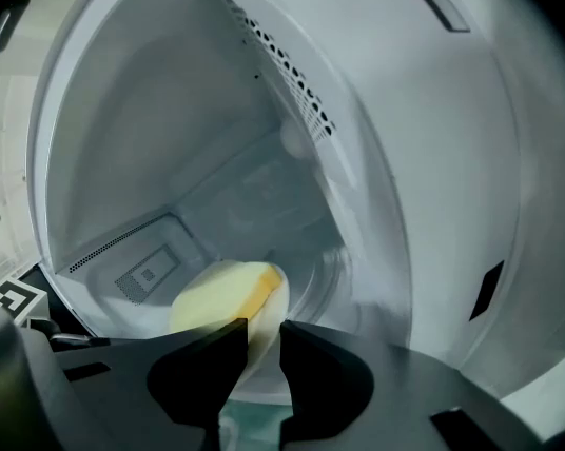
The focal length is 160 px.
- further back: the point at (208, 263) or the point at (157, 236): the point at (208, 263)
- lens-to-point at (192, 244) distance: 31 cm
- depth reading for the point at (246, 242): 32 cm
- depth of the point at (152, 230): 25 cm
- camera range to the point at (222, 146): 22 cm
